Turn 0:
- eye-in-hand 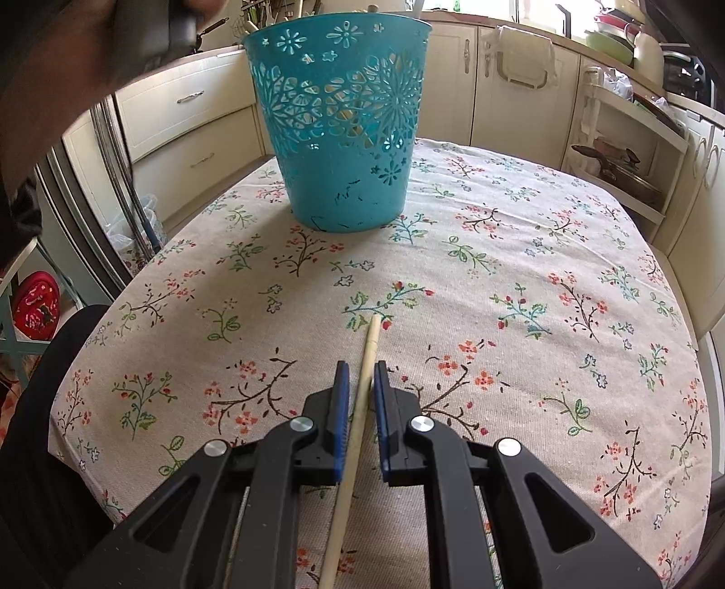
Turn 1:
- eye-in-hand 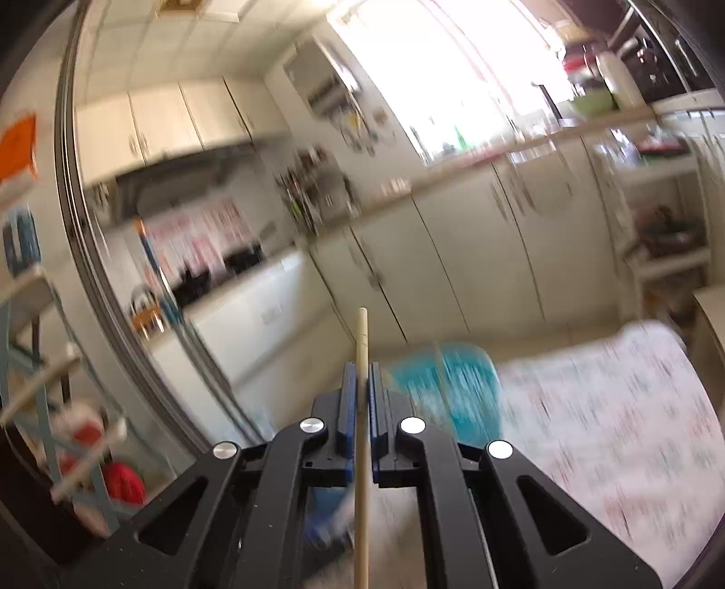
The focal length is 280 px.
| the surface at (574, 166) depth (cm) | 66 |
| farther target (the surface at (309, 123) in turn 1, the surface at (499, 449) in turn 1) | surface at (309, 123) in turn 1 |
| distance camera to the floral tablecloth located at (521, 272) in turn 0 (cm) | 17 |
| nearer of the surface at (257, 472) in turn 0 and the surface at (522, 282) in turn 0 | surface at (257, 472) in turn 0 |
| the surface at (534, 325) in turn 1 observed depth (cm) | 104 |
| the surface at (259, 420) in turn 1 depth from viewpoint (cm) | 102 |
